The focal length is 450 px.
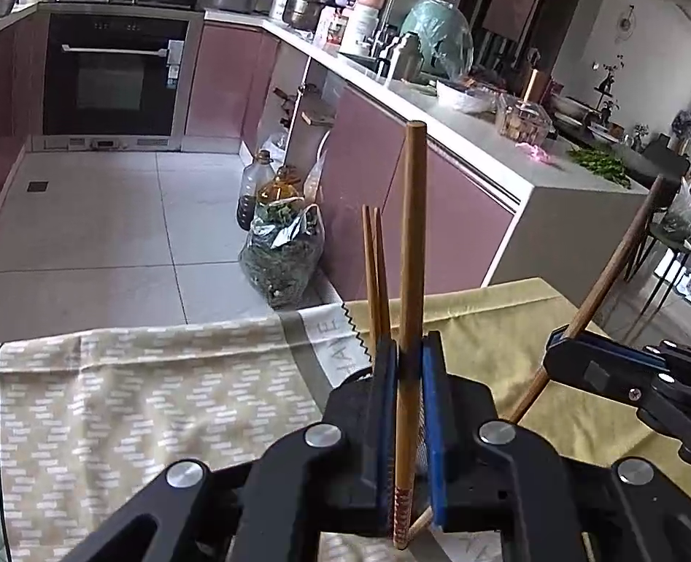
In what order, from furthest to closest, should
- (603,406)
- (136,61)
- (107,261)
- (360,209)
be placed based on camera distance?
1. (136,61)
2. (107,261)
3. (360,209)
4. (603,406)

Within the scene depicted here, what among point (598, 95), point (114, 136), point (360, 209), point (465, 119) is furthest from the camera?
point (598, 95)

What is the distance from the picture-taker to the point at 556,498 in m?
0.062

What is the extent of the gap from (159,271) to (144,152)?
41.45 inches

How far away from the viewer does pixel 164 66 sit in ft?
6.587

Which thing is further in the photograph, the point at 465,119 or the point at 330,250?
the point at 330,250

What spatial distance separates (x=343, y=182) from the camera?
57.68 inches

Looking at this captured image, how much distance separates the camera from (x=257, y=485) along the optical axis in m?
0.073

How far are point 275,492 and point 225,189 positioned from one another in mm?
2222

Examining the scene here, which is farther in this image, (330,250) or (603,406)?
(330,250)

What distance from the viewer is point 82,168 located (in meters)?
1.955

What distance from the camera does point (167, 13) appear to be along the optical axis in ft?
6.013

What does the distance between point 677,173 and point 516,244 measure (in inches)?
82.22

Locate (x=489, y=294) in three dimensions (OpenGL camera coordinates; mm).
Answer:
(191, -20, -582)

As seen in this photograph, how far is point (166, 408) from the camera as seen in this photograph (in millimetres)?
330

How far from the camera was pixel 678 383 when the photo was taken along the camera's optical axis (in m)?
0.134

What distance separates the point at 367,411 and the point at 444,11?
6.007ft

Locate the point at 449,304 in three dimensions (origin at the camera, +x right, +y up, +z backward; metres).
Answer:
(0.127, -0.030, -0.541)

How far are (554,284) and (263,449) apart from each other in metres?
0.918

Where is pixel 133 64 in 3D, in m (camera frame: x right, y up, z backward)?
(-1.129, 1.055, -1.928)

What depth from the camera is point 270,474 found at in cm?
7.5

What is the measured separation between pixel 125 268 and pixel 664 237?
2609mm

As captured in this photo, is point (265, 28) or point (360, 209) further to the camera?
point (265, 28)
